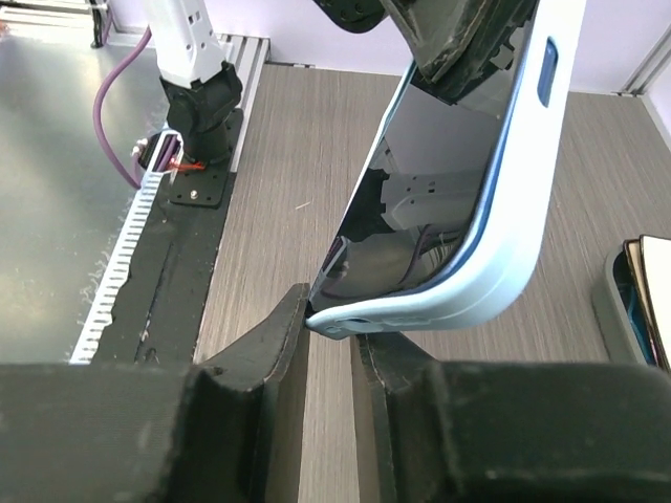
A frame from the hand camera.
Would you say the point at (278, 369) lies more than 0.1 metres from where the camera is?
No
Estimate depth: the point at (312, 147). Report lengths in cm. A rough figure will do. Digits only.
63
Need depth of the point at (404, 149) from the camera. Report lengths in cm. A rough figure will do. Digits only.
14
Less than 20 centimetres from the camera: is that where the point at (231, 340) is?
No
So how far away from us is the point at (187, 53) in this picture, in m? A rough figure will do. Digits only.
0.44
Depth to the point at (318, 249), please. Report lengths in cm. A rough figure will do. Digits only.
53
